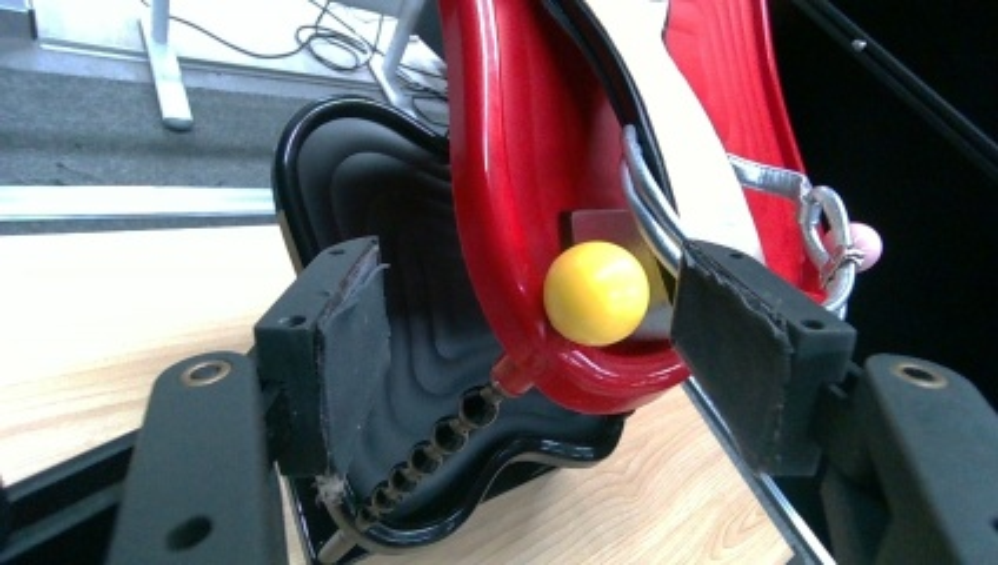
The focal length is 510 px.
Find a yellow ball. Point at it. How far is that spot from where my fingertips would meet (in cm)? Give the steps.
Where the fingertips would meet: pixel (542, 316), depth ≈ 11.4 cm
Yellow ball: pixel (594, 281), depth ≈ 14.6 cm
Forward = object depth − fingertip depth = 14.6 − 11.4 = 3.2 cm
Right of the fingertips ≈ 1.8 cm
Down from the fingertips ≈ -0.8 cm
Total distance = √(forward² + right² + down²) = √(3.2² + 1.8² + (-0.8)²) = 3.8 cm
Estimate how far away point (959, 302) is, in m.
0.942
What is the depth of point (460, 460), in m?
0.373
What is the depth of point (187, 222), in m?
1.205
